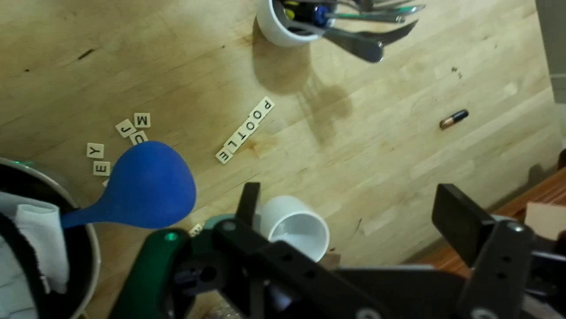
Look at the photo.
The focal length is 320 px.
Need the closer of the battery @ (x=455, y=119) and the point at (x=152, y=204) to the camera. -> The point at (x=152, y=204).
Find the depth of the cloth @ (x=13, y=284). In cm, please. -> Around 30.6 cm.
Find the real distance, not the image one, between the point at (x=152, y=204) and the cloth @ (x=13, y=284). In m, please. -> Around 0.155 m.
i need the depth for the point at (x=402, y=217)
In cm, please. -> Around 56.6 cm.
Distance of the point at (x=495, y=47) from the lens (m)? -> Around 0.555 m.
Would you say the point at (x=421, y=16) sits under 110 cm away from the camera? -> Yes.
